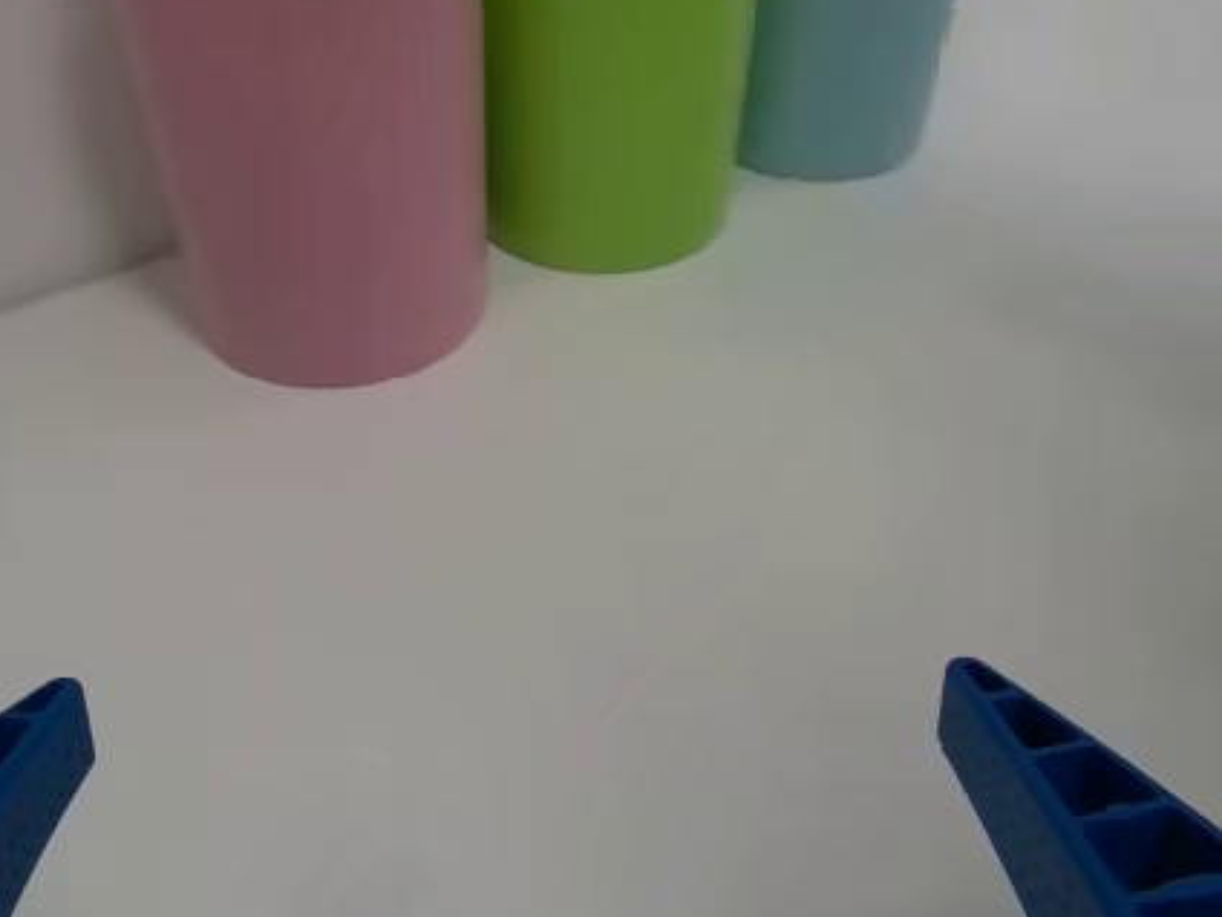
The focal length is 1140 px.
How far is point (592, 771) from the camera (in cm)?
37.9
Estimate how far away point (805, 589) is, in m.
0.438
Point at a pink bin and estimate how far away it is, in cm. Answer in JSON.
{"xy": [298, 87], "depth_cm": 44.0}
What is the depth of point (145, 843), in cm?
36.2
